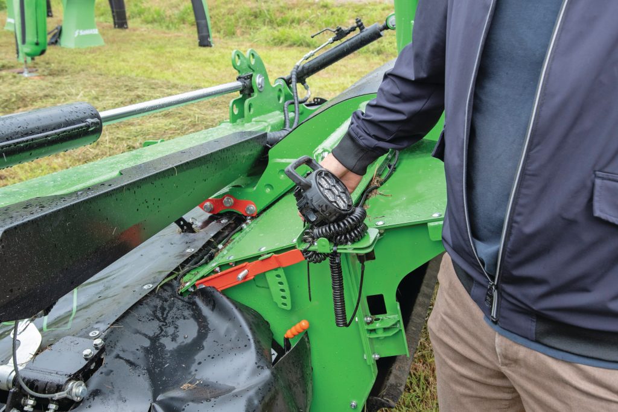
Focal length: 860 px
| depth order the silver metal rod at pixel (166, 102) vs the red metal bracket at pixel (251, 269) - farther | the silver metal rod |
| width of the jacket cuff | 0.09 m |
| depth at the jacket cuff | 1.98 m |
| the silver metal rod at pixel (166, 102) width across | 0.04 m |
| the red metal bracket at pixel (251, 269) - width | 0.04 m |
